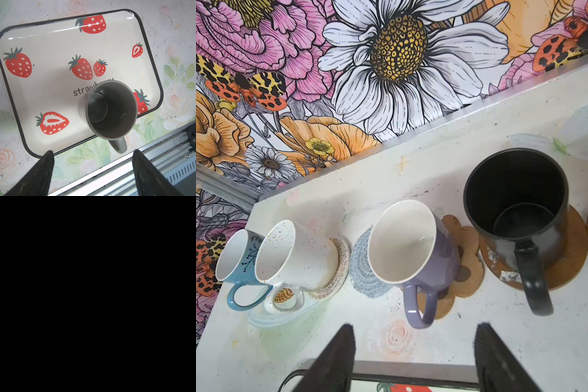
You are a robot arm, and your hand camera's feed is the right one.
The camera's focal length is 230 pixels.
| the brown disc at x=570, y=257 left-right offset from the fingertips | Right by 16.0 cm |
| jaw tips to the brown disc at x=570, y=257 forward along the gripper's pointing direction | 12.3 cm |
